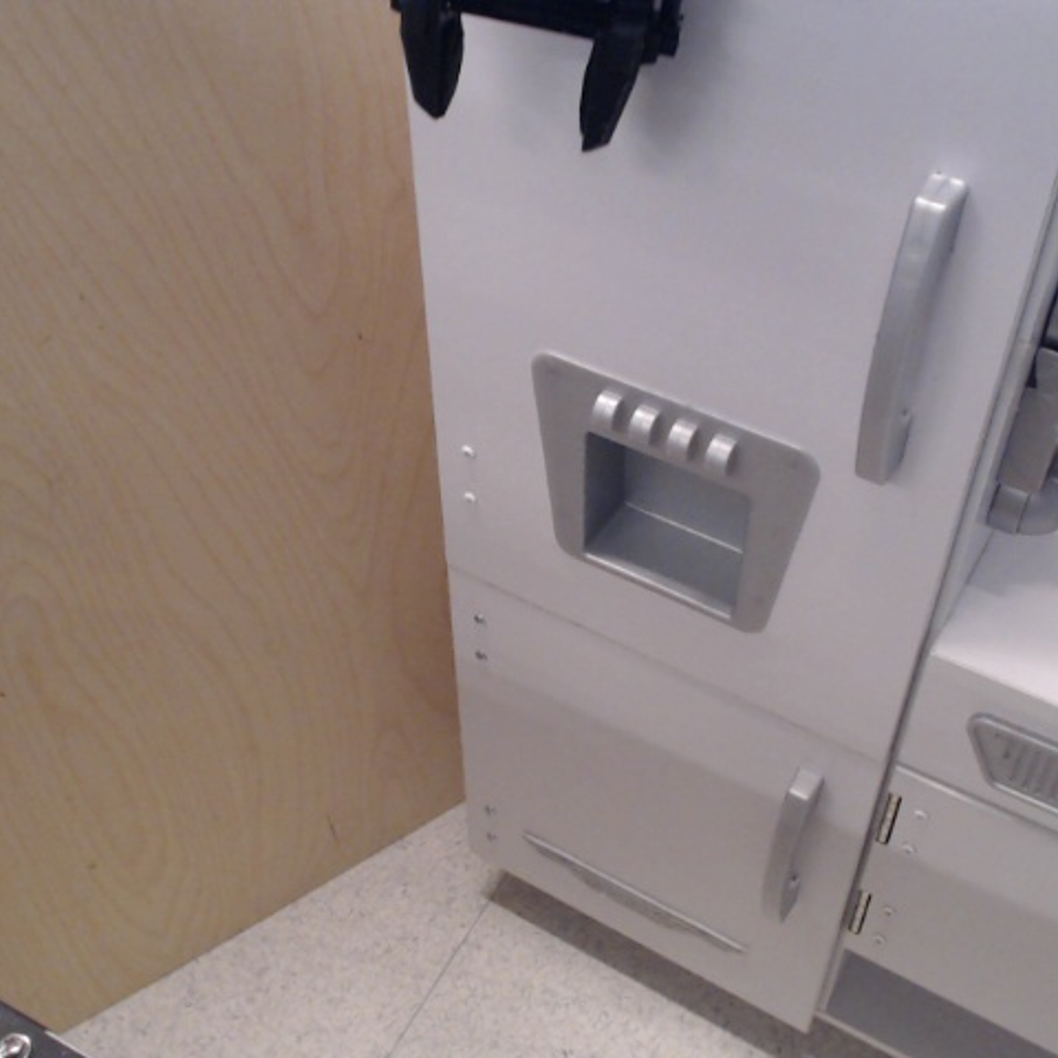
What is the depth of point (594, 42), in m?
0.43
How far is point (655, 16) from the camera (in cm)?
43.3
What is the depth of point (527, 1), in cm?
43.3
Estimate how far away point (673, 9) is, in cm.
42.5
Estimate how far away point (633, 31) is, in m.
0.42
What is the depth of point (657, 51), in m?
0.44
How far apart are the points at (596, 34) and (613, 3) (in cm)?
1.1
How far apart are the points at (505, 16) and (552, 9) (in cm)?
1.7
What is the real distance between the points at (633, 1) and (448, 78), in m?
0.08
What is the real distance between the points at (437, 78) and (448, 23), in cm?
1.9
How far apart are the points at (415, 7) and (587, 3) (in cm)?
5.6
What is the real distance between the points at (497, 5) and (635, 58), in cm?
4.9
